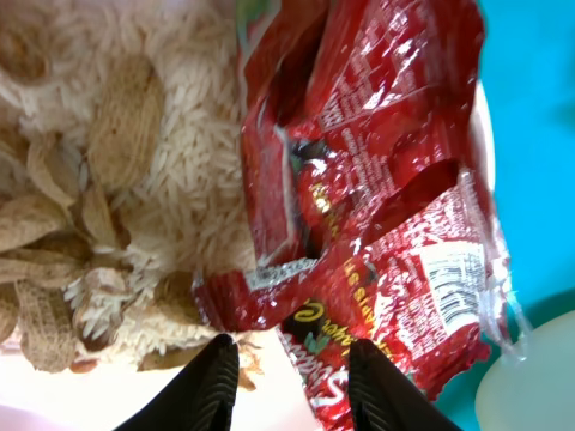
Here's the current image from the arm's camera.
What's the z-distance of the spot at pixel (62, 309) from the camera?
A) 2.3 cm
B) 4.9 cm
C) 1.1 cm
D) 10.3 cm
D
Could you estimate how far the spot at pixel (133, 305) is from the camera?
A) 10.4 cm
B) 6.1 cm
A
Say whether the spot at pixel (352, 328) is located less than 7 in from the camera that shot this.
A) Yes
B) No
A
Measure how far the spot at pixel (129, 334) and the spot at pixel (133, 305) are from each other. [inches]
0.6 in
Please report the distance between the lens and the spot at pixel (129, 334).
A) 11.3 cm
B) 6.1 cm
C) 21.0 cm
A
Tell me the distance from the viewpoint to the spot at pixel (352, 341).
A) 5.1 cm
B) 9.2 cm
B
